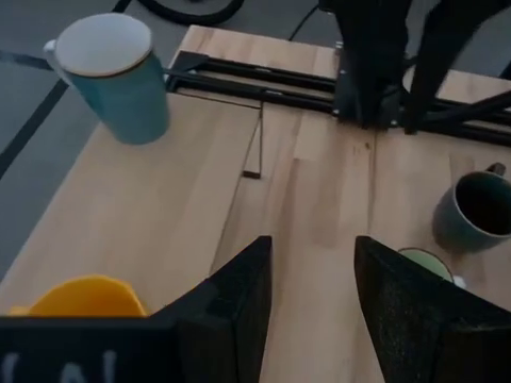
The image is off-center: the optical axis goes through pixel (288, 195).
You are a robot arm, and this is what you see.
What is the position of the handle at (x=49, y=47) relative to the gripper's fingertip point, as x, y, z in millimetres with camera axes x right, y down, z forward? (-260, -174, 248)
